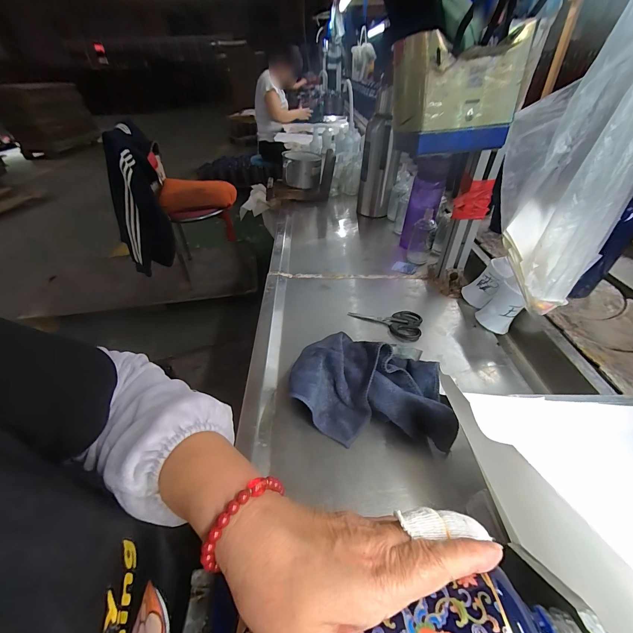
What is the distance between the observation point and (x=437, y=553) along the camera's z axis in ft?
0.54

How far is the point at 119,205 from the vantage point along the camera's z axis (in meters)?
1.32

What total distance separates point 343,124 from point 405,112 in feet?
7.78

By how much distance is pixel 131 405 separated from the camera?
9.79 inches

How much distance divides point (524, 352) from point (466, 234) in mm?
245

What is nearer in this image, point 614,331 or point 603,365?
point 603,365

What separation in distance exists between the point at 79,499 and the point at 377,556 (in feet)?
0.63

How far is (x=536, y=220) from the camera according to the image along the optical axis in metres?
0.33

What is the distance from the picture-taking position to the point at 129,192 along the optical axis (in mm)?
1256

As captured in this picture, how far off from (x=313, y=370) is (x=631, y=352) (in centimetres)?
50.4

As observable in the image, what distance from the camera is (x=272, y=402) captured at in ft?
1.34

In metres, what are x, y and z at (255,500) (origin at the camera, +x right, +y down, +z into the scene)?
(-0.038, 0.115, 0.185)

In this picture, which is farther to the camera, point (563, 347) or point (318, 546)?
point (563, 347)

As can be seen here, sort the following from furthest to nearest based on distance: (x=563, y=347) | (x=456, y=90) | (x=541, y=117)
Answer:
(x=563, y=347) > (x=456, y=90) > (x=541, y=117)

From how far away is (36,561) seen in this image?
0.495 ft

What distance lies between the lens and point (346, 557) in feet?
0.52

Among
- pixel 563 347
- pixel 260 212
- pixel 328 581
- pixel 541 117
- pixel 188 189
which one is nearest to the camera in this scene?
pixel 328 581

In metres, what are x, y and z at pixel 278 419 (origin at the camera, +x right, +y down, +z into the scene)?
(-0.051, 0.138, 0.395)

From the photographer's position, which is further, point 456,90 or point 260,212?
point 260,212

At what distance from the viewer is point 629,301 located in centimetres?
55.1

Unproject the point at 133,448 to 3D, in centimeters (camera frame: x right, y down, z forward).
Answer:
(-13.4, 9.7, 21.6)

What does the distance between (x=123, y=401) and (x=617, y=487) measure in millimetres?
472

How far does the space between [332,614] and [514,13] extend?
0.61 meters
